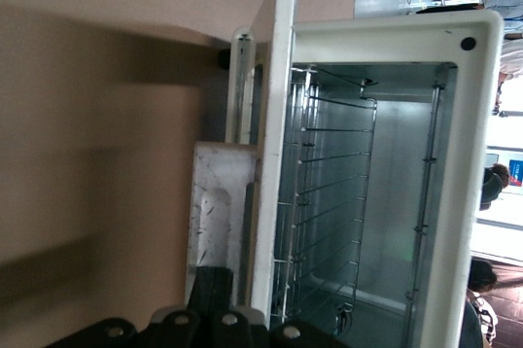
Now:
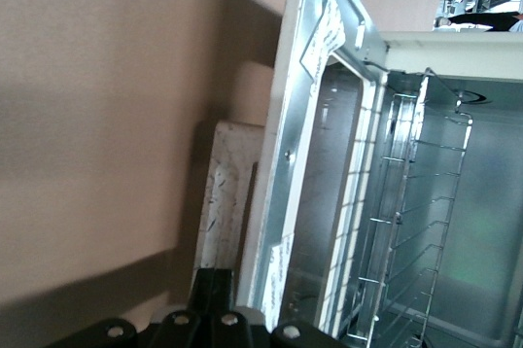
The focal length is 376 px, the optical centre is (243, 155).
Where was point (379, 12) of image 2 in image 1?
hidden
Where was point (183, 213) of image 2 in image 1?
[26, 217]
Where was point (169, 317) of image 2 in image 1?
on the gripper
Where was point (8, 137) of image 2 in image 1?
out of view
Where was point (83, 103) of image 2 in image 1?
out of view
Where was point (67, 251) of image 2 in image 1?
out of view
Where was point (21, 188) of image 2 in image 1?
out of view
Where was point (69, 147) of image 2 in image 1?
out of view
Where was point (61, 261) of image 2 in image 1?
out of view
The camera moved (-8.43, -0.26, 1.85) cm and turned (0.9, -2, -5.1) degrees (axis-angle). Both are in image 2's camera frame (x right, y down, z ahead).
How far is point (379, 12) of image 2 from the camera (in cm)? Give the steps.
Match in image 1: hidden, so can't triangulate
Estimated depth ≈ 38.6 cm
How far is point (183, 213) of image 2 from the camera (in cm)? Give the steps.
Match in image 1: (26, 217)
Lens distortion: small
With the camera's turn undone = (26, 217) rotated by (-0.9, 2, 5.1) degrees = (38, 203)
Shift in x = 38 - 183 = -145 px
Pixels from centre = 38 - 243 = -205 px
Depth = (focal length * move right - pixels from centre * move ahead) / shift = (376 * (-8.43) - (-205) * 1.85) / (-145) = (-3169.68 - (-379.25)) / (-145) = -2790.43 / (-145) = 19.2 cm
